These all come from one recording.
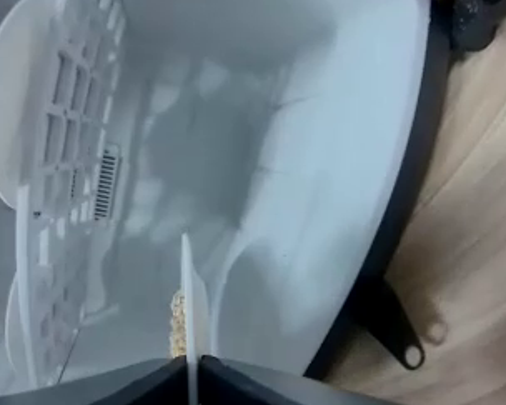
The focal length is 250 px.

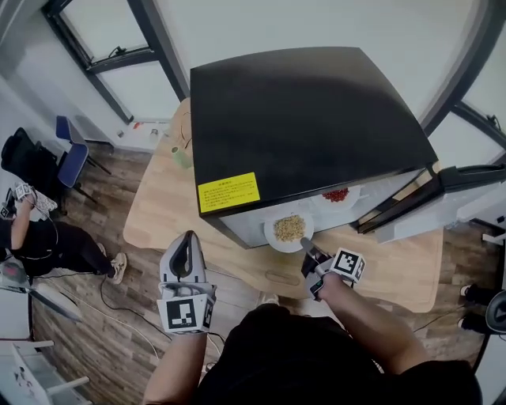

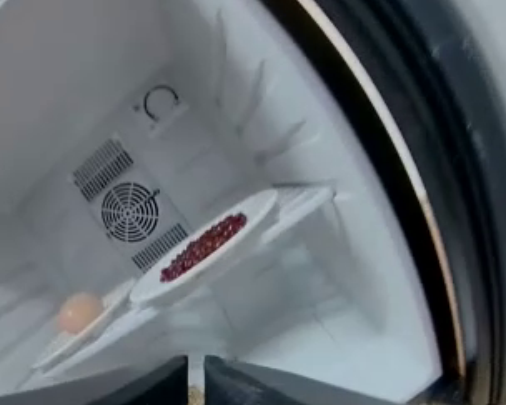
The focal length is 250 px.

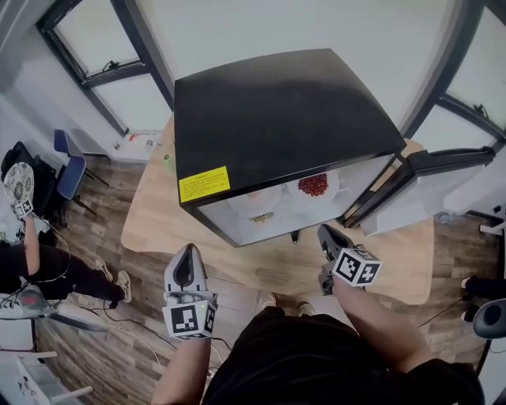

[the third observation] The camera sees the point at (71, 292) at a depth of 30.6 centimetres.
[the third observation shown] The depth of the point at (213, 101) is 28.2 centimetres.
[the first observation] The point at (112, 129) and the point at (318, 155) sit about 22.4 centimetres from each other.
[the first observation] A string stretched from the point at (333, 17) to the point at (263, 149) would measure 13.9 centimetres.
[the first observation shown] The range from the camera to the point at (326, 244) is 14.8 centimetres.
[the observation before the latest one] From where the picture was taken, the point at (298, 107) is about 14.3 centimetres away.
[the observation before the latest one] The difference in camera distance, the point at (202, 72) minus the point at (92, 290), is -7.4 centimetres.
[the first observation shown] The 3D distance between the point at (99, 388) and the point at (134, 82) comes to 28.8 centimetres.
